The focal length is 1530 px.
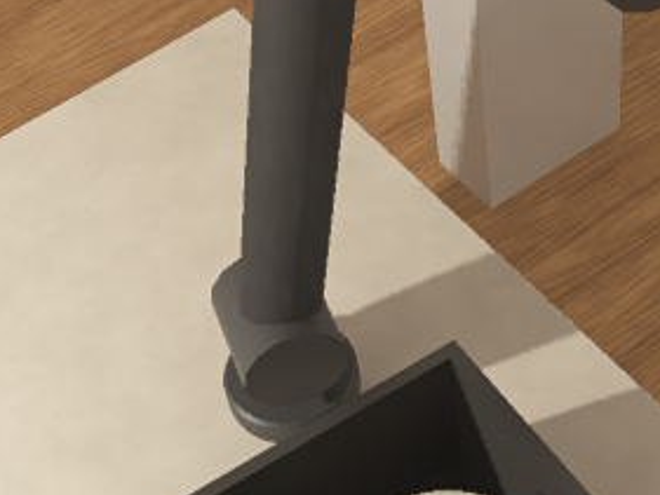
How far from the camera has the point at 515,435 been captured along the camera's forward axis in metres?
1.271

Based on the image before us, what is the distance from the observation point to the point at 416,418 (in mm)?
1360

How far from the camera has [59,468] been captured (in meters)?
1.508

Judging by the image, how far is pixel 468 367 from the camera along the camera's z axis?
1.316 meters

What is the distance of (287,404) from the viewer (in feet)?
4.761

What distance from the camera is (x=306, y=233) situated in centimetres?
131.2
